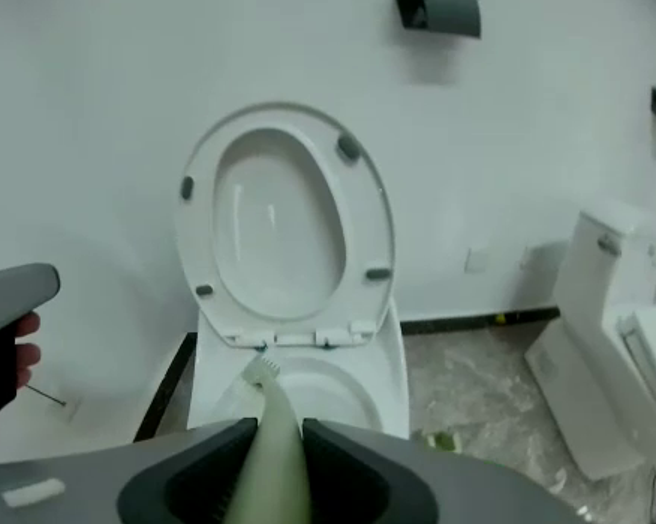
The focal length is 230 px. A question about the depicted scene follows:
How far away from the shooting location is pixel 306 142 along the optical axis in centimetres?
31.2

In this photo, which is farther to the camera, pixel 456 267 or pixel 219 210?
pixel 456 267

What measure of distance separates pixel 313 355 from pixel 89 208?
0.86 metres

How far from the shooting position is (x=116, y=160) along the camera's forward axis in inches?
20.69

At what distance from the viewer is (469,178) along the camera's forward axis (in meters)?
0.64

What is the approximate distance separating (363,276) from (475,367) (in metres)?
0.75

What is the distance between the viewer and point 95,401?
37.4 centimetres

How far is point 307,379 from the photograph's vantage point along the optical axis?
0.44m

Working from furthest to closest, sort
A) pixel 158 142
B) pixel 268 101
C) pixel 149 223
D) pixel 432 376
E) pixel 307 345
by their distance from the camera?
1. pixel 432 376
2. pixel 149 223
3. pixel 158 142
4. pixel 307 345
5. pixel 268 101

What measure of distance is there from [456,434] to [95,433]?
3.573 ft

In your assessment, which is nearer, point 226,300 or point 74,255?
point 226,300

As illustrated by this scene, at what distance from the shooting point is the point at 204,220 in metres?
0.35

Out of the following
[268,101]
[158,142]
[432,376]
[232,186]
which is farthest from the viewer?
[432,376]

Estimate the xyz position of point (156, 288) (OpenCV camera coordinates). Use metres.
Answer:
(-0.717, 0.086, 0.778)

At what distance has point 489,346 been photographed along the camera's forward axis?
0.83 m

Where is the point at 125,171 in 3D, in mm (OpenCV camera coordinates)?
(-631, -334, 550)

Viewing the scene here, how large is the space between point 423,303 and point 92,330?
1.16 metres

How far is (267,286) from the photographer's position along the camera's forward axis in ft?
1.32

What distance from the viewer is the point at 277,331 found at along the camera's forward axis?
0.42 m

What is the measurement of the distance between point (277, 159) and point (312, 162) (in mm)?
59

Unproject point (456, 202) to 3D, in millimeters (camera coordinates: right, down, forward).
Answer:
(385, -185, 670)

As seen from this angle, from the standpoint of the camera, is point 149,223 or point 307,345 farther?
point 149,223

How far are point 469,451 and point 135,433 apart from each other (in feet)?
3.80
